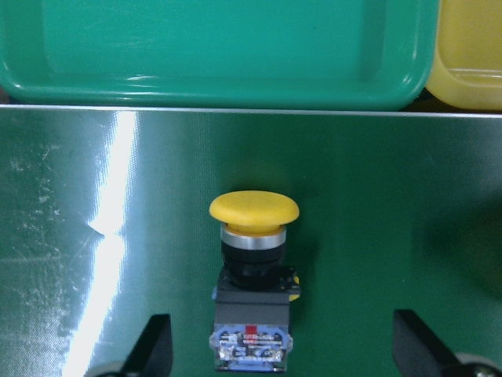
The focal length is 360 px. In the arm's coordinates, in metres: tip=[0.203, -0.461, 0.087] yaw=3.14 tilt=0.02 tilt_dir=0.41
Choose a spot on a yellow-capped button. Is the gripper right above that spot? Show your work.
Yellow-capped button: at (256, 214)
Going straight down, the gripper lands at: (279, 320)
Offset right in the picture: about -0.009 m
Offset up in the picture: about 0.047 m
Picture right, in the arm's axes = (cos(yaw), sin(yaw)) = (cos(3.14), sin(3.14)) = (-1.000, 0.002)
Picture up, in the arm's axes = (-sin(yaw), cos(yaw)) = (-0.002, -1.000)
Move = offset right * picture right + offset up * picture up = -0.009 * (-1.000, 0.002) + 0.047 * (-0.002, -1.000) = (0.009, -0.047) m
Target = tip + move = (0.203, -0.461) + (0.009, -0.047) = (0.212, -0.508) m
Length of the move = sqrt(0.009^2 + (-0.047)^2) = 0.048 m
Lined up (within 0.02 m)? 0.048 >= 0.02, so no
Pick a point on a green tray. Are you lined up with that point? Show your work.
Green tray: at (288, 54)
Going straight down, the gripper lands at: (279, 320)
Offset right in the picture: about 0.011 m
Offset up in the picture: about 0.130 m
Picture right, in the arm's axes = (cos(yaw), sin(yaw)) = (cos(3.14), sin(3.14)) = (-1.000, 0.002)
Picture up, in the arm's axes = (-sin(yaw), cos(yaw)) = (-0.002, -1.000)
Move = offset right * picture right + offset up * picture up = 0.011 * (-1.000, 0.002) + 0.130 * (-0.002, -1.000) = (-0.011, -0.130) m
Target = tip + move = (0.203, -0.461) + (-0.011, -0.130) = (0.192, -0.591) m
Length of the move = sqrt((-0.011)^2 + (-0.130)^2) = 0.130 m
Lined up (within 0.02 m)? 0.130 >= 0.02, so no
